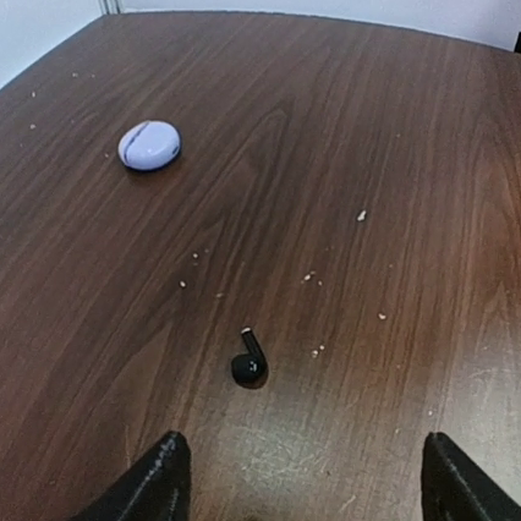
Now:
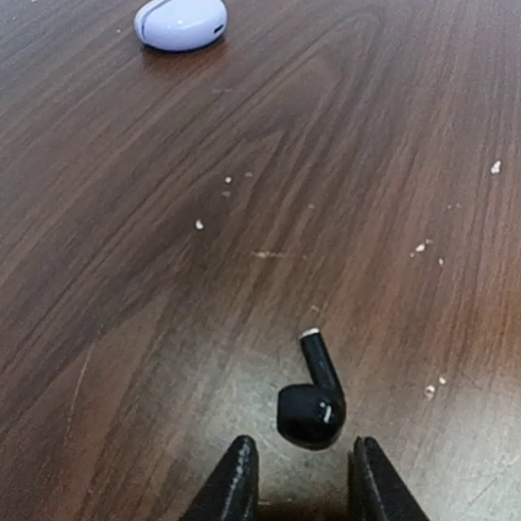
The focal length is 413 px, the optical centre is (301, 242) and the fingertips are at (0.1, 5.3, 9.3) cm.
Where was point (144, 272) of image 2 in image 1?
[156, 313]
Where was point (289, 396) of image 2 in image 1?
[236, 361]
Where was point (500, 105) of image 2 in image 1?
[372, 166]
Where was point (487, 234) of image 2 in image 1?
[351, 261]
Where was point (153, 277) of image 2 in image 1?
[162, 315]
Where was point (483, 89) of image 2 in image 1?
[360, 157]
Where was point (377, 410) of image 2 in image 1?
[285, 366]
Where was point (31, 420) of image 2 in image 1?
[106, 400]
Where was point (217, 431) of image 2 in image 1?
[204, 386]
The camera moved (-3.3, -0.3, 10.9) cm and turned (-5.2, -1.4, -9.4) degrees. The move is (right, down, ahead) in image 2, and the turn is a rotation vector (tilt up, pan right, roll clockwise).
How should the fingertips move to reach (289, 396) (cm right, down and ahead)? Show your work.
Same point in image 1: (236, 361)
Lens distortion: small
Corrected for the turn = (236, 361) rotated by (5.2, 1.4, 9.4) degrees = (232, 310)
Disparity in y = 310 - 396 = -86 px
Pixels from centre = 310 - 242 = 68 px
Depth = (focal length * move down - pixels from centre * move ahead) / disparity = (413 * (-0.3) - 68 * 10.9) / (-86) = (-123.9 - 741.2) / (-86) = -865.1 / (-86) = 10.1 cm
Right of the camera: about -0.3 cm
Down from the camera: about 4.0 cm
From the fingertips = (right, down, depth) - fingertips = (-0.3, 4.0, 10.1) - (0.1, 5.3, 9.3) = (-0.4, -1.3, 0.8) cm
Is that point where the fingertips would close? maybe
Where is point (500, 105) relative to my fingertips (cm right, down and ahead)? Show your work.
Same point in image 1: (372, 166)
Lens distortion: too large to triangulate
Depth: about 19.1 cm
Right of the camera: about 10.4 cm
Down from the camera: about -7.1 cm
From the fingertips = (right, down, depth) - fingertips = (10.4, -7.1, 19.1) - (0.1, 5.3, 9.3) = (10.3, -12.4, 9.8) cm
Is that point where the fingertips would close? no
